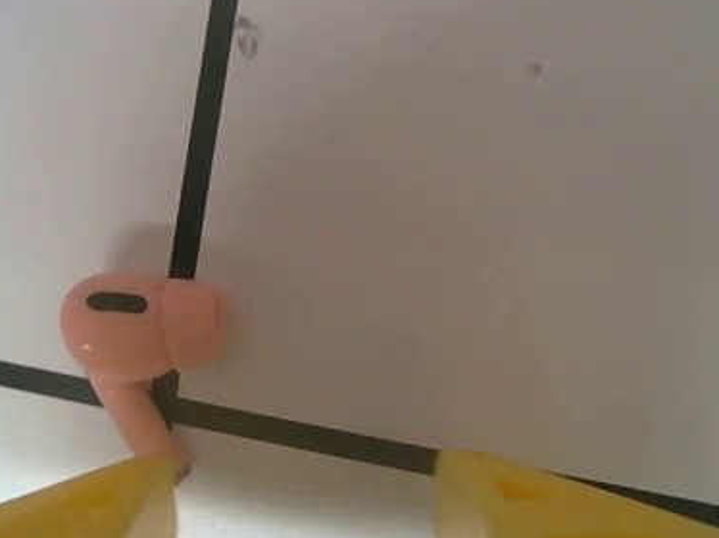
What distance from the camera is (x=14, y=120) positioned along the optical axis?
10.8 cm

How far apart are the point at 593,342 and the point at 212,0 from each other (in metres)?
0.073

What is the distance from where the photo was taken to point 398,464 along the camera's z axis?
4.47 inches

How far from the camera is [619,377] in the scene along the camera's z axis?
111mm

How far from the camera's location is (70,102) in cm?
10.8

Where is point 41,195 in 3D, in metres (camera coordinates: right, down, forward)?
(-0.048, -0.011, 0.110)

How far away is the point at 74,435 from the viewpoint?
114 mm

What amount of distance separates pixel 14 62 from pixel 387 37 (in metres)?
0.055

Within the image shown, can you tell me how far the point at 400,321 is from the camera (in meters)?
0.111

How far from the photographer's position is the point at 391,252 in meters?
0.109

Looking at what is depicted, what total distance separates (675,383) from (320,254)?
0.172ft

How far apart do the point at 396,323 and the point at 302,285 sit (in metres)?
0.015

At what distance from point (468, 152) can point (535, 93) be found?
0.040ft

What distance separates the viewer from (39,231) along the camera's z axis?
0.110 m

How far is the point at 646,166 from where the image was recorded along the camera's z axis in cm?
10.7

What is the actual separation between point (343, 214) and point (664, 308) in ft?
0.152

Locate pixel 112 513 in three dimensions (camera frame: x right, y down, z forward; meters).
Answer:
(-0.024, 0.024, 0.074)

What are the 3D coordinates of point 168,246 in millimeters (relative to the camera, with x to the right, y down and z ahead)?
(-28, -3, 110)
